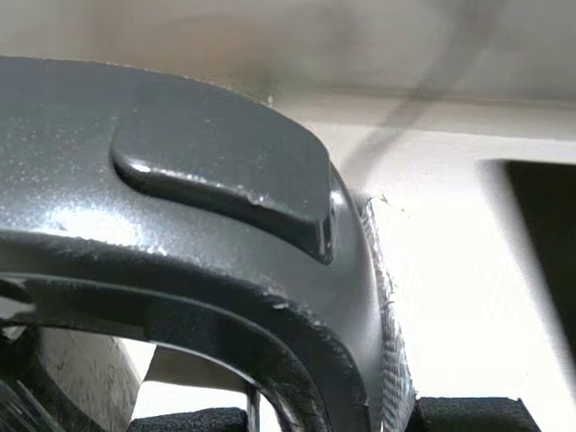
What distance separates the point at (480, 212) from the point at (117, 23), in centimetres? 46.7cm
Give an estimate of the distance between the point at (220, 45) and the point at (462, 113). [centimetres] 31.5cm
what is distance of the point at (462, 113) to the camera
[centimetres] 71.6cm
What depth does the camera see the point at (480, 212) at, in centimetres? 63.4cm
